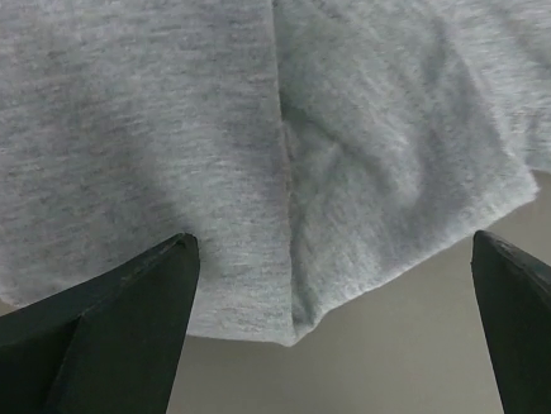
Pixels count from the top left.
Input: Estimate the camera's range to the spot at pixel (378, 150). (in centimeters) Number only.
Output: 15.5
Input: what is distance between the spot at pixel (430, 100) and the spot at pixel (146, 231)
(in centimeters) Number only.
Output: 9.0
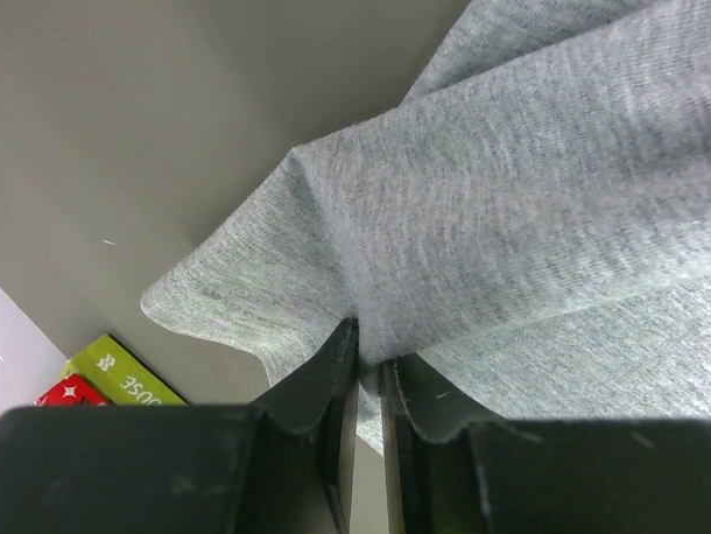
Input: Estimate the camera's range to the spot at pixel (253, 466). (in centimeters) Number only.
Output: 3.8
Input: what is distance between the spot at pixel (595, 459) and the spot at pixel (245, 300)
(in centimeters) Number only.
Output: 13.9
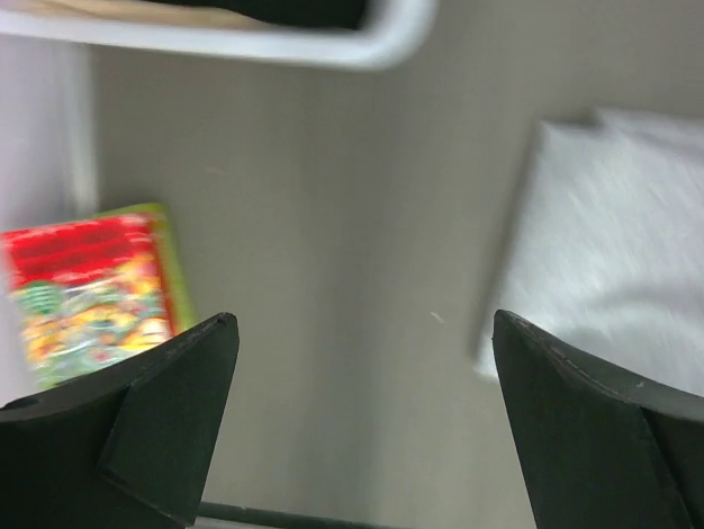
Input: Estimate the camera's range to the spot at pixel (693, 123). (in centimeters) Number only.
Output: 31.6
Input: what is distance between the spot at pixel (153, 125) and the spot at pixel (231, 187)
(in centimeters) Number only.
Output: 8.4
